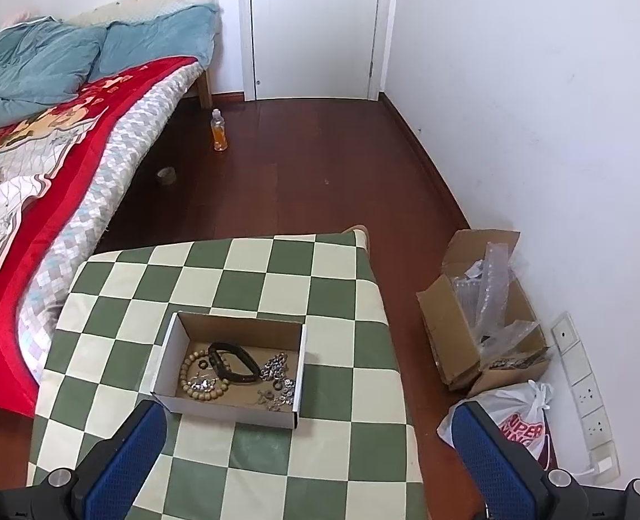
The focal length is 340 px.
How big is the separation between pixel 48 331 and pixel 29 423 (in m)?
0.611

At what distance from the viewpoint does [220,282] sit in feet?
1.878

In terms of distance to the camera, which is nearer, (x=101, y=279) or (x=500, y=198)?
(x=101, y=279)

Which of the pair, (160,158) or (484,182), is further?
(160,158)

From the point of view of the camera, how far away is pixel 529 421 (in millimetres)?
608

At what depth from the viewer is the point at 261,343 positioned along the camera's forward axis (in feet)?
1.576

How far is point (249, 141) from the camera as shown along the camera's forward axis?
6.033 ft

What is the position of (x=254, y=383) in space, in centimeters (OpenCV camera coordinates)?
(-9.1, 17.1, 45.1)

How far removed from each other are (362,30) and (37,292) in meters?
2.302

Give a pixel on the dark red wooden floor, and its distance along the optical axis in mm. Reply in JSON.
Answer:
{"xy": [300, 177], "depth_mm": 1599}

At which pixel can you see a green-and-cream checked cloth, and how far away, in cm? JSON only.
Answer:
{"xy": [255, 485], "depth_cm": 35.5}

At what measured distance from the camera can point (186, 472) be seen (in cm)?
35.6

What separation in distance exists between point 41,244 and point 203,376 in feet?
1.637

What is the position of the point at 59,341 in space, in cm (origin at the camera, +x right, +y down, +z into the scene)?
(-45.8, 12.7, 46.7)

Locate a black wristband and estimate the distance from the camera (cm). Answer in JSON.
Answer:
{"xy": [233, 362], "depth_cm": 47.1}

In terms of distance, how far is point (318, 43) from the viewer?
2000mm

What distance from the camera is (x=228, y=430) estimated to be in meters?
0.402

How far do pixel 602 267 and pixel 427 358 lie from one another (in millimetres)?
590

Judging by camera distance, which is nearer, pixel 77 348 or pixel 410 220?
pixel 77 348

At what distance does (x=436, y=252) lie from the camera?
1310mm
